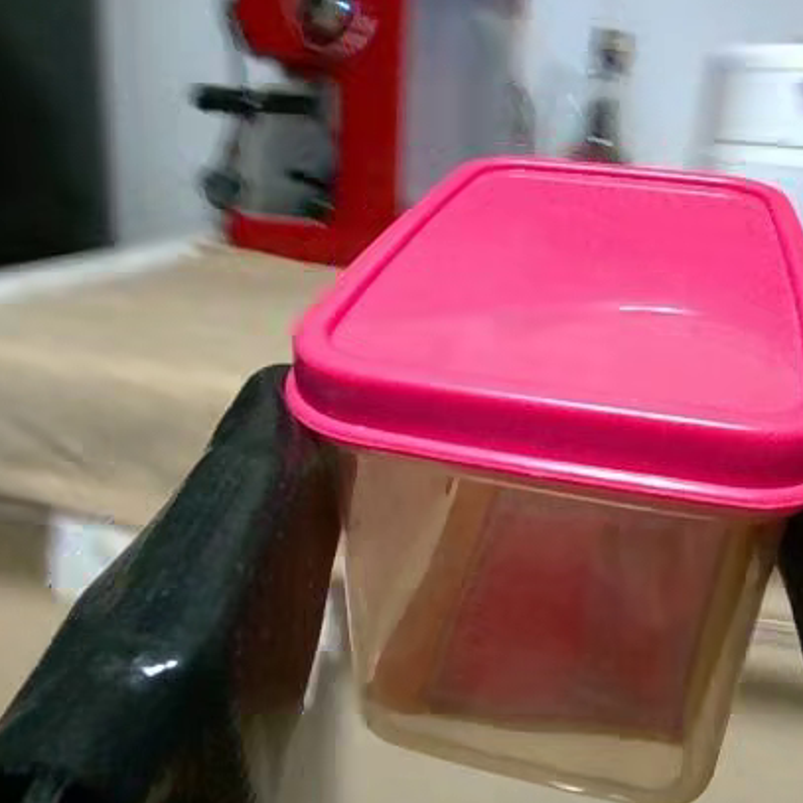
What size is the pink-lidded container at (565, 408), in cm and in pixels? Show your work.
Physical span ≈ 10.0 cm
Edges: (493, 771), (614, 167)
Span in pixels = √((614 - 493)² + (771 - 167)²) = 616 px
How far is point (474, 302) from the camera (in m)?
0.097
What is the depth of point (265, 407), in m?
0.083
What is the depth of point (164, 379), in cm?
39.2
